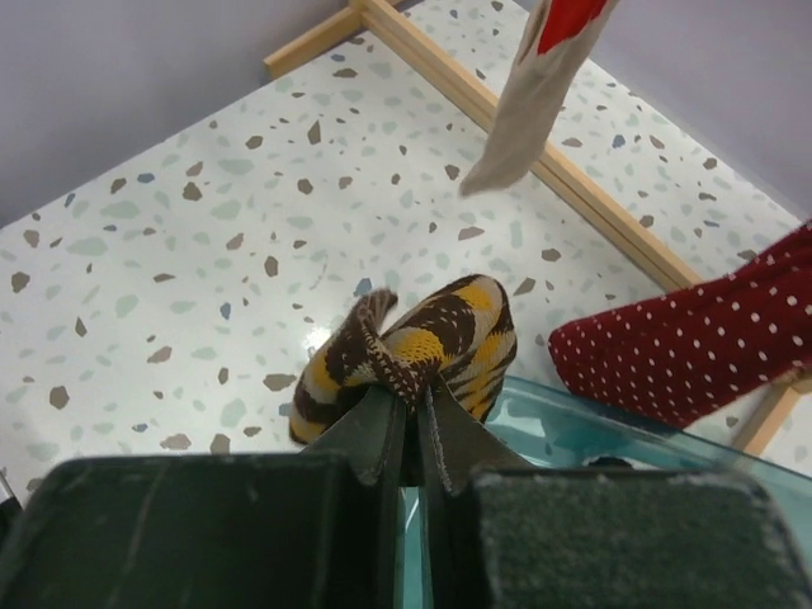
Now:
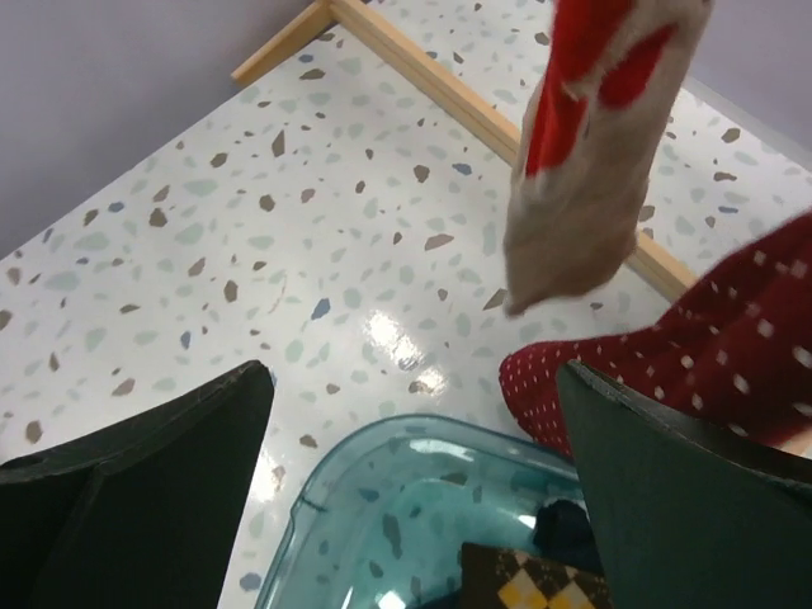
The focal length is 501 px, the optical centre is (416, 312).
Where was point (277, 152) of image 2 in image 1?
[313, 140]
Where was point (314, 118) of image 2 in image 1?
[348, 113]
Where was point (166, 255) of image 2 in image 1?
[202, 228]
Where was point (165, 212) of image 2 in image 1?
[199, 187]
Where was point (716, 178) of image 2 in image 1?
[700, 197]
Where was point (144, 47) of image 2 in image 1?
[191, 25]
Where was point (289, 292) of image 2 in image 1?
[331, 270]
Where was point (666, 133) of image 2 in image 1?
[659, 157]
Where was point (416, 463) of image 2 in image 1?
hidden
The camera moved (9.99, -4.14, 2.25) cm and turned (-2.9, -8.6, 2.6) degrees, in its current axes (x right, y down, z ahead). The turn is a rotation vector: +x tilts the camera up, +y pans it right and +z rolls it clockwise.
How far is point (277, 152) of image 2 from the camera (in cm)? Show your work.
Same point in image 1: (313, 140)
Lens distortion: small
With the camera's turn undone = (313, 140) rotated by (2.9, 8.6, -2.6) degrees = (380, 118)
Shift in x = 380 − 277 = 103 px
Pixels from centre = 380 − 416 = -36 px
Depth = (focal length × move right − pixels from centre × move ahead) ÷ shift = (501 × 9.99 − (-36) × 2.25) ÷ 103 = (5004.99 − (-81)) ÷ 103 = 5085.99 ÷ 103 = 49.4 cm
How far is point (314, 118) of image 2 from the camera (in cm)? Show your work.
Same point in image 1: (348, 113)
Lens distortion: small
With the camera's turn undone = (348, 113) rotated by (2.9, 8.6, -2.6) degrees = (413, 87)
Shift in x = 413 − 314 = 99 px
Pixels from centre = 413 − 416 = -3 px
Depth = (focal length × move right − pixels from centre × move ahead) ÷ shift = (501 × 9.99 − (-3) × 2.25) ÷ 99 = (5004.99 − (-6.75)) ÷ 99 = 5011.74 ÷ 99 = 50.6 cm
